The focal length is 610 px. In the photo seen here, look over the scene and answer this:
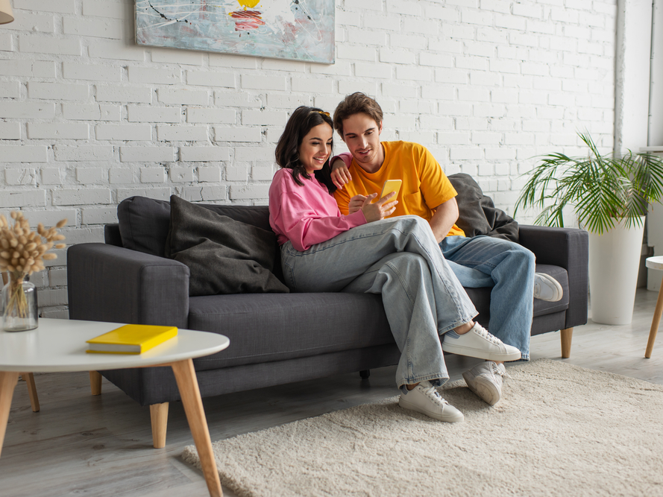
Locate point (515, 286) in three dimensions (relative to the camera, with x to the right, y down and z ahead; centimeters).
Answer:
(69, 14, 229)

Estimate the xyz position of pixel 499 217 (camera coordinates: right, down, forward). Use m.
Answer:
(0.84, -0.15, 3.05)

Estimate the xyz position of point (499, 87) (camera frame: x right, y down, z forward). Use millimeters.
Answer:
(1016, -975, 3688)

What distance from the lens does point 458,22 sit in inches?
137

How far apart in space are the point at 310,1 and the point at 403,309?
1683mm

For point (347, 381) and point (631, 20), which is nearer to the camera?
point (347, 381)

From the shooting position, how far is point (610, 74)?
166 inches

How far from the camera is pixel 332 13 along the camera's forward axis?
9.85ft

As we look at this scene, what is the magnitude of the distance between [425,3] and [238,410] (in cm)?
243

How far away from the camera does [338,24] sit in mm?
3058

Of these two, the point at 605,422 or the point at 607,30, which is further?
the point at 607,30

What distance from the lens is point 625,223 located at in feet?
10.9

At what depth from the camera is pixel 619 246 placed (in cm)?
335

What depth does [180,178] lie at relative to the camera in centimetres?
272

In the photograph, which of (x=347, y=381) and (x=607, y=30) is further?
(x=607, y=30)

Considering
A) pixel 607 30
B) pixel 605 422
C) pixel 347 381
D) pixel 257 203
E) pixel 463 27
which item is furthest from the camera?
pixel 607 30

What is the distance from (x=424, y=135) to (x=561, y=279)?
3.87 feet

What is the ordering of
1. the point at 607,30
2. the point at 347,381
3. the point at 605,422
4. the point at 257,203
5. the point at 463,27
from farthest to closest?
1. the point at 607,30
2. the point at 463,27
3. the point at 257,203
4. the point at 347,381
5. the point at 605,422

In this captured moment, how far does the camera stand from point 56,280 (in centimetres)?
252

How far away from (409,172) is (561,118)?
6.36 ft

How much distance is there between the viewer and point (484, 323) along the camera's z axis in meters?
2.38

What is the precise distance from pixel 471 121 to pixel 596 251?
1034 mm

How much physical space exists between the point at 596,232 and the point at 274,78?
194 cm
